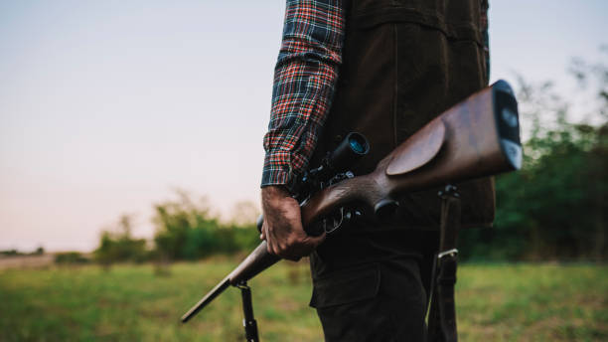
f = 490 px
<question>Please identify which of the rifle barrel and the rifle is nearest the camera. Use a full sentence.</question>
<answer>From the camera's viewpoint, the closer of the rifle barrel and the rifle is the rifle.</answer>
<question>Please compute the straight-line distance between the shirt cuff seen at <276, 168> and the rifle seen at <399, 173>. Use a full sentence.</question>
<answer>The segment joining the shirt cuff seen at <276, 168> and the rifle seen at <399, 173> has a length of 0.197 m.</answer>
<question>Edge to edge, how wide is the shirt cuff? Use a full sentence.</question>
<answer>Width-wise, the shirt cuff comes in at 0.055 m.</answer>
<question>Is the rifle barrel more than 0.008 m in width? Answer yes or no.</question>
<answer>yes</answer>
